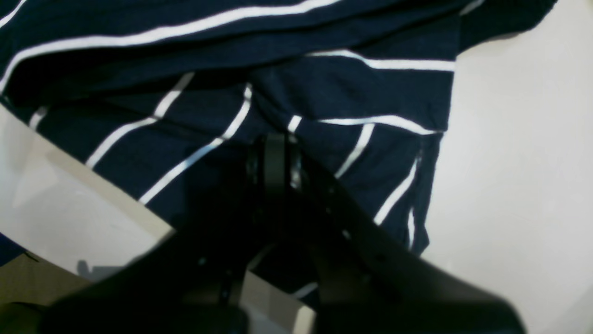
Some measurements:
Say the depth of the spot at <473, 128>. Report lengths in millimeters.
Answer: 124 mm
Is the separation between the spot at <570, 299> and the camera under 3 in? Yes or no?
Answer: No
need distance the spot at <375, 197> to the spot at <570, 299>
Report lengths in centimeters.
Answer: 16.3 cm
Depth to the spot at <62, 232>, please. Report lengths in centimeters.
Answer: 12.3 cm
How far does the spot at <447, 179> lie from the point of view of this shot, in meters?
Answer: 0.130 m
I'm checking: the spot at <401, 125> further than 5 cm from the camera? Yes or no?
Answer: Yes
